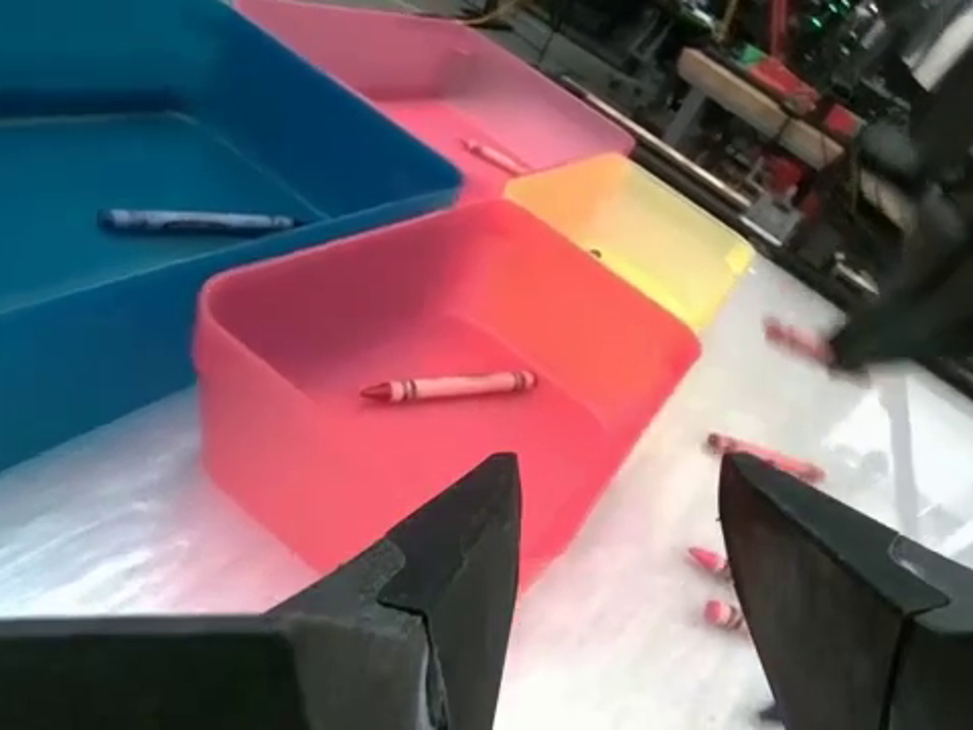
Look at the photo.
Would the gripper's fingertips need to travel 300 mm or less in a straight line to reach the pink-red crayon at (x=398, y=392)?
Answer: Yes.
In the photo, does the pink tray at (x=457, y=293) sit to the right or to the left of the fingertips?
Answer: Left.
From the camera's perspective, does the hand sit right or left of the dark blue crayon at (x=132, y=222)?
Answer: Right.
